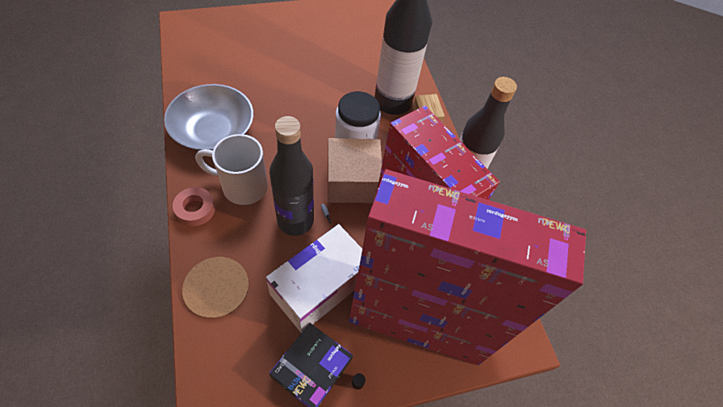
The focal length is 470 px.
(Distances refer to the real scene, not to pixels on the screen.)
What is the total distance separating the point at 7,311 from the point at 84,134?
0.665 metres

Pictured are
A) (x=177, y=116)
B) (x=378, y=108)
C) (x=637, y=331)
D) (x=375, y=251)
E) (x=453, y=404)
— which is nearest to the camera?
(x=375, y=251)

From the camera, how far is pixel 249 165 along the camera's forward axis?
79.7 centimetres

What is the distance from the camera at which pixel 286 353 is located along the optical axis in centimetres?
62.5

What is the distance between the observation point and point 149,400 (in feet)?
4.162

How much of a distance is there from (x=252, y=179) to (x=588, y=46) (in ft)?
6.731

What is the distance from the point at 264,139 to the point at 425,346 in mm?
452

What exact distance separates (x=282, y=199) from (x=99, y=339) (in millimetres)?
1017

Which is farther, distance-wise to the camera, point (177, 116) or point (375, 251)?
point (177, 116)

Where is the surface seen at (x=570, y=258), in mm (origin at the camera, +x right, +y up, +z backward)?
(184, -49, -412)

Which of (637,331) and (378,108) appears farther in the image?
(637,331)

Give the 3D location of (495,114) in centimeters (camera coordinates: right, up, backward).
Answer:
(19.0, 12.6, -66.0)

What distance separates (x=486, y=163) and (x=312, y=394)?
42.8 cm

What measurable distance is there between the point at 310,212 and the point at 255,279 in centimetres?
12.9

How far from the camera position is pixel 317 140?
0.851 m

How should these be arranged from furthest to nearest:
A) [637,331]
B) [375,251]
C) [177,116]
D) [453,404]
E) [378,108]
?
[637,331] > [453,404] > [177,116] > [378,108] > [375,251]

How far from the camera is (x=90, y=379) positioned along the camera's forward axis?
128.4 cm

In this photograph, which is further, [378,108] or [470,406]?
[470,406]

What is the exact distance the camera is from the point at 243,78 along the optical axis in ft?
3.005

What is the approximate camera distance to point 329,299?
64.2 centimetres

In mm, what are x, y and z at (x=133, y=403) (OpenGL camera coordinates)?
(-616, -539, -1263)

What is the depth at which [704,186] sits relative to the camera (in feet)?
5.950

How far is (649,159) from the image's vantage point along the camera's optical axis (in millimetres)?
1863
